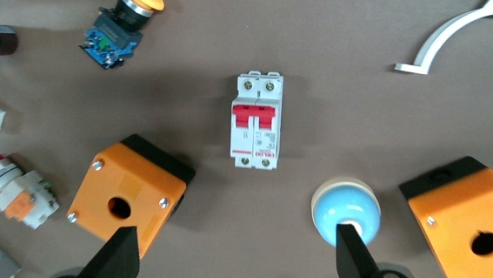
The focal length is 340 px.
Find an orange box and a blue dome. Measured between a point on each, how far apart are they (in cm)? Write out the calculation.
Orange box: at (469, 223), depth ≈ 25.2 cm
Blue dome: at (346, 211), depth ≈ 29.0 cm
Difference in the image plane ≈ 8.3 cm
Depth difference = 29.0 − 25.2 = 3.8 cm
Total distance = √(difference in the image plane² + depth difference²) = √(8.3² + 3.8²) = 9.1 cm
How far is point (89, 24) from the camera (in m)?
0.324
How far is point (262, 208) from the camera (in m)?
0.340
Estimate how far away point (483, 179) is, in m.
0.265
